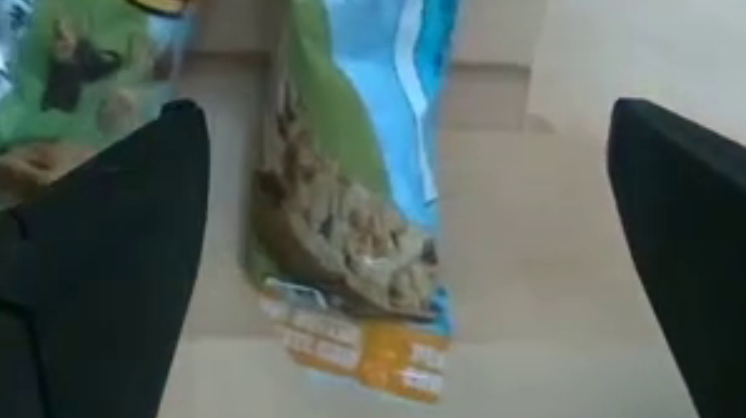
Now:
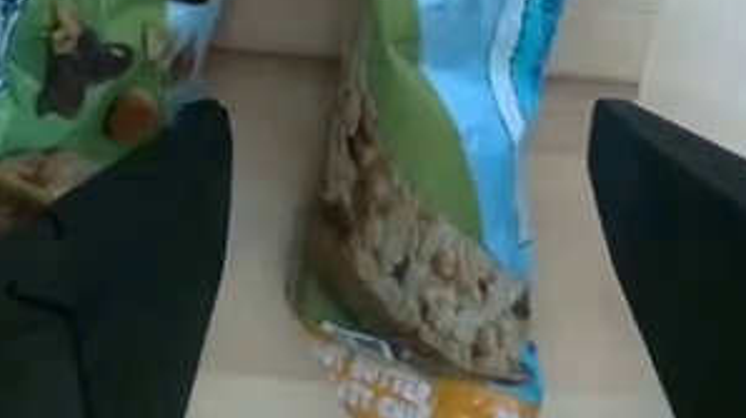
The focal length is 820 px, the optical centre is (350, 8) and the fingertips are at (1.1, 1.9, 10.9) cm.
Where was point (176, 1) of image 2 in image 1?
[156, 15]
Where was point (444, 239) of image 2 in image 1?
[358, 198]
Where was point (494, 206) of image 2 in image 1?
[400, 169]
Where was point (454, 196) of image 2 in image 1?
[364, 161]
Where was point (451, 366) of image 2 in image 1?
[373, 307]
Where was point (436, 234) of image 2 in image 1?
[352, 193]
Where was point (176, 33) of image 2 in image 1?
[156, 41]
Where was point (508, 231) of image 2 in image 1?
[414, 191]
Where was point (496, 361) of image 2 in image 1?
[410, 301]
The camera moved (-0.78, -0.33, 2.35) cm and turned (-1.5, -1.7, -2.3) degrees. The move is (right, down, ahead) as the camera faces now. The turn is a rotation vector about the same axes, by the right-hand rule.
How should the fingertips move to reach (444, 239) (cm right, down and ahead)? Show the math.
In image 1: (358, 198)
Lens distortion: small
Without the rotation = (358, 198) rotated by (1.5, 1.7, 2.3) degrees = (375, 176)
Disparity in x = 375 - 444 = -69 px
Pixels from centre = 375 - 350 = 25 px
Depth = (focal length * move right - pixels from centre * move ahead) / disparity = (820 * (-0.78) - 25 * 2.35) / (-69) = (-639.6 - 58.75) / (-69) = -698.35 / (-69) = 10.1 cm
Right of the camera = (x - centre x) * depth / focal length = (444 - 350) * 10.1 / 820 = 1.2 cm
Down from the camera = (y - centre y) * depth / focal length = (239 - 8) * 10.1 / 820 = 2.8 cm
Offset = (right, down, depth) - fingertips = (1.2, 2.8, 10.1) - (1.1, 1.9, 10.9) = (0.1, 0.9, -0.8) cm
Between the fingers? yes
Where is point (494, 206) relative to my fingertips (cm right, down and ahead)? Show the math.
In image 1: (400, 169)
Lens distortion: small
Without the rotation = (400, 169) rotated by (1.5, 1.7, 2.3) degrees = (418, 149)
Disparity in x = 418 - 494 = -76 px
Pixels from centre = 418 - 350 = 68 px
Depth = (focal length * move right - pixels from centre * move ahead) / disparity = (820 * (-0.78) - 68 * 2.35) / (-76) = (-639.6 - 159.8) / (-76) = -799.4 / (-76) = 10.5 cm
Right of the camera = (x - centre x) * depth / focal length = (494 - 350) * 10.5 / 820 = 1.8 cm
Down from the camera = (y - centre y) * depth / focal length = (206 - 8) * 10.5 / 820 = 2.5 cm
Offset = (right, down, depth) - fingertips = (1.8, 2.5, 10.5) - (1.1, 1.9, 10.9) = (0.7, 0.6, -0.4) cm
Between the fingers? yes
